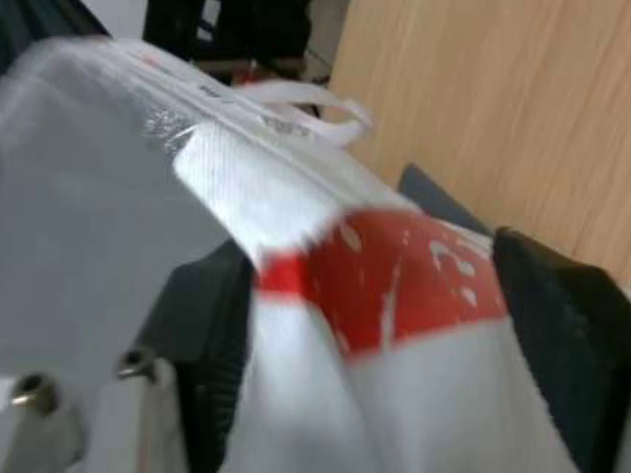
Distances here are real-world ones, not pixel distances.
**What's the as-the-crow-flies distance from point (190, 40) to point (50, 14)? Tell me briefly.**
The distance is about 60.6 inches.

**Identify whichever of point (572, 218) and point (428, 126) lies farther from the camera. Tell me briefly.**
My answer is point (428, 126).

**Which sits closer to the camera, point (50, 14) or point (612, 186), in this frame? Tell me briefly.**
Point (612, 186) is nearer.

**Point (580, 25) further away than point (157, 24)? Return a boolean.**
False

